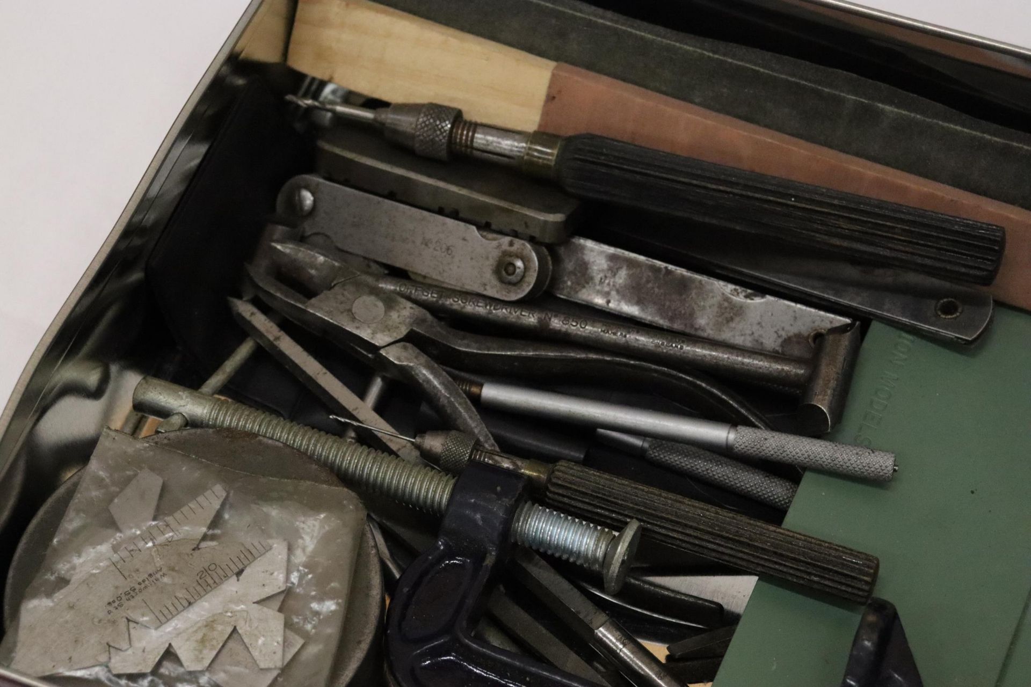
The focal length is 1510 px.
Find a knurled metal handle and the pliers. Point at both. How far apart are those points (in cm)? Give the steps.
Knurled metal handle: at (813, 454), depth ≈ 37.7 cm
Pliers: at (442, 344), depth ≈ 40.9 cm
Offset across the image ≈ 9.8 cm
Depth offset = 40.9 - 37.7 = 3.2 cm
Distance = sqrt(offset across the image^2 + depth offset^2) = sqrt(9.8^2 + 3.2^2) = 10.3 cm
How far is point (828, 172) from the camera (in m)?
0.414
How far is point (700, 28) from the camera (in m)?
0.445
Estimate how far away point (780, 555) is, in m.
0.361
